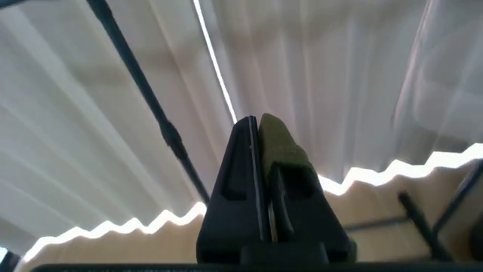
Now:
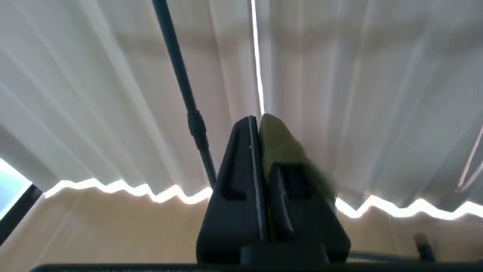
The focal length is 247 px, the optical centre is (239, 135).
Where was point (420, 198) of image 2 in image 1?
[394, 159]
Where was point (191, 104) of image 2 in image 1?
[162, 115]
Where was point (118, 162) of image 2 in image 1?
[100, 202]
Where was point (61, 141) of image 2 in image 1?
[33, 195]
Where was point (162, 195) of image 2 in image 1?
[153, 224]
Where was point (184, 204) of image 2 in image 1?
[178, 226]
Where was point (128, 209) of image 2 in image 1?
[121, 248]
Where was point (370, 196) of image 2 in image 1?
[351, 168]
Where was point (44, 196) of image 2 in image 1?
[24, 259]
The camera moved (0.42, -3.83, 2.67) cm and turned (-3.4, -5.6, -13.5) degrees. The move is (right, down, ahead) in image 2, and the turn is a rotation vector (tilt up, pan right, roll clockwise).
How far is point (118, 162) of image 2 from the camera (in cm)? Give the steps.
Same point in image 1: (100, 202)
Lens distortion: small
Corrected for the turn = (100, 202) rotated by (3.4, 5.6, 13.5) degrees = (122, 154)
Shift in y = 154 - 162 = -8 px, too small to triangulate
Depth by eye ~ 123.7 cm
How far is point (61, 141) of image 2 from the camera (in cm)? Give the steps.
Same point in image 1: (33, 195)
Lens distortion: small
Corrected for the turn = (33, 195) rotated by (3.4, 5.6, 13.5) degrees = (66, 133)
Shift in y = 133 - 141 = -8 px, too small to triangulate
Depth by eye ~ 116.6 cm
